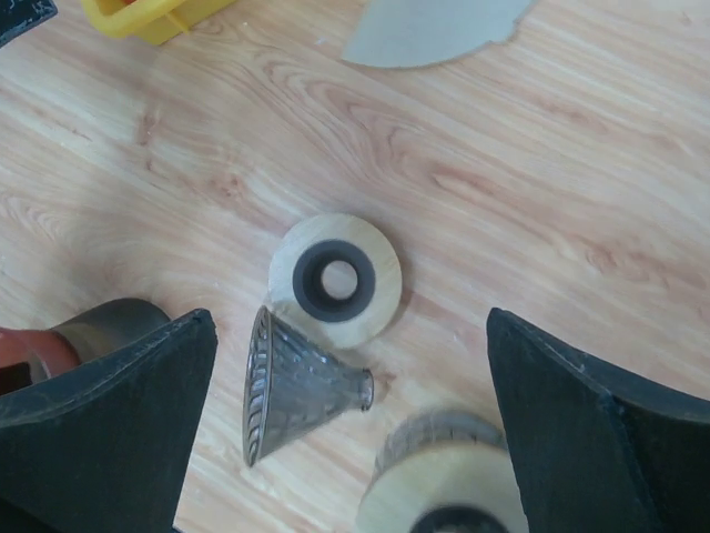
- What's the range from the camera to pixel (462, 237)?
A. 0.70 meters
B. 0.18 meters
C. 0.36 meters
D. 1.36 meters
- C
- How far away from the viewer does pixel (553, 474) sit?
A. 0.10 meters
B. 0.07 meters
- A
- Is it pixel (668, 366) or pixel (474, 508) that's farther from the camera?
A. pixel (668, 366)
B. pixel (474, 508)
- A
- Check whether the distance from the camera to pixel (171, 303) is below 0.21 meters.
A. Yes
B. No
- B
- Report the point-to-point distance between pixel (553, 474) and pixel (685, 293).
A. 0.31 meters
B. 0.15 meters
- A
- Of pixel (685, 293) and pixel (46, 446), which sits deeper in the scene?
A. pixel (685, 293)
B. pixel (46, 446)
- A
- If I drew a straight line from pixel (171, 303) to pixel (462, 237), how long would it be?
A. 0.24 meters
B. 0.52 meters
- A
